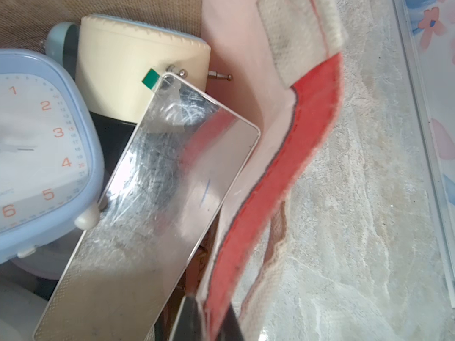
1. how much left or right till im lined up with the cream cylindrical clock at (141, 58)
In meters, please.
0.046 m left
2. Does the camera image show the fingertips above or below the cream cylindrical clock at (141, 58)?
below
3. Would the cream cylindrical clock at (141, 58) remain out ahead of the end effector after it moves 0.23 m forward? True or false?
false
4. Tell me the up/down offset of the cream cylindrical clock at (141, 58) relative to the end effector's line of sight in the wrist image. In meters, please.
0.058 m up
